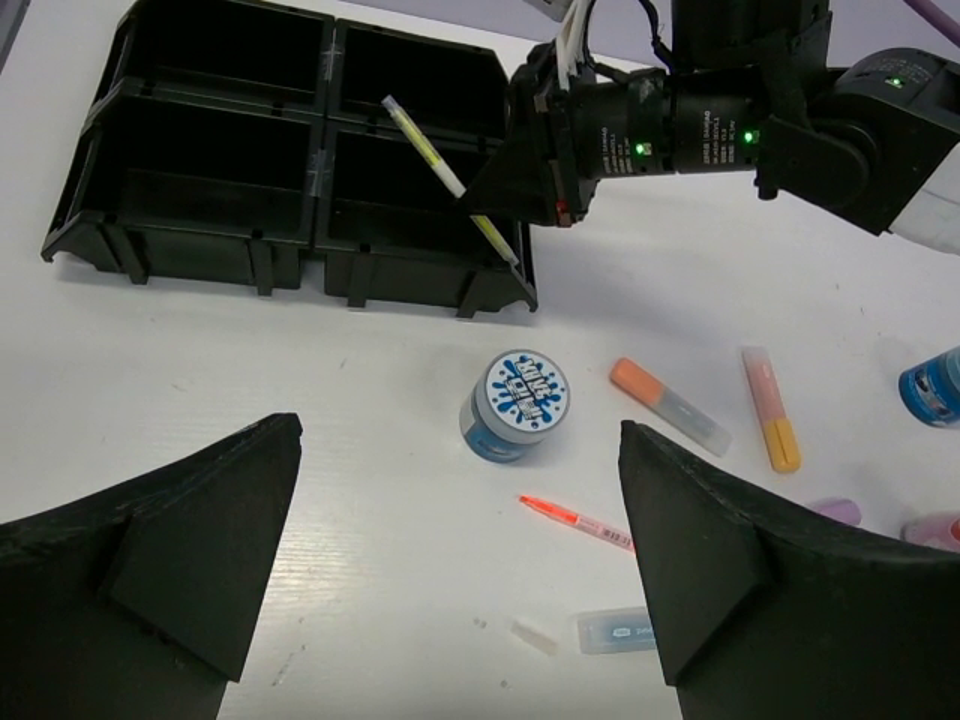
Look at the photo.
Which way must you shift to be aligned with the yellow pen at pixel (398, 113): left or right?
=> left
By how much should the gripper move forward to bring its tips level with the yellow pen at pixel (398, 113)?
=> ~31.3 centimetres
